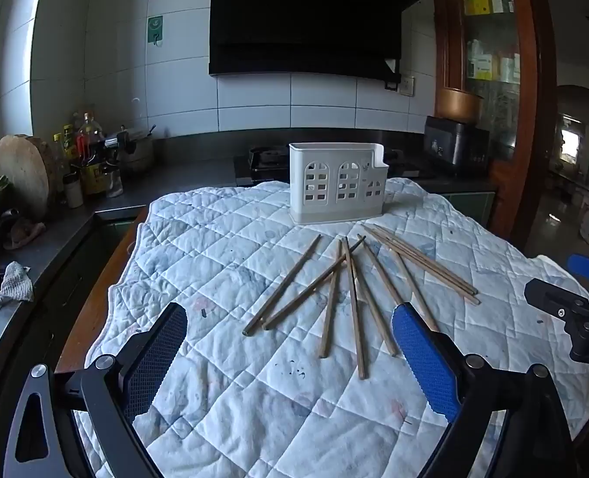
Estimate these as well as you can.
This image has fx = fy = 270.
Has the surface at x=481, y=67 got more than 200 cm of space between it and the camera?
No
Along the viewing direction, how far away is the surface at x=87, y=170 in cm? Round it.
66
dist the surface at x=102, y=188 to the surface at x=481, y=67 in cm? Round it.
175
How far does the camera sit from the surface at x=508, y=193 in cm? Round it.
92
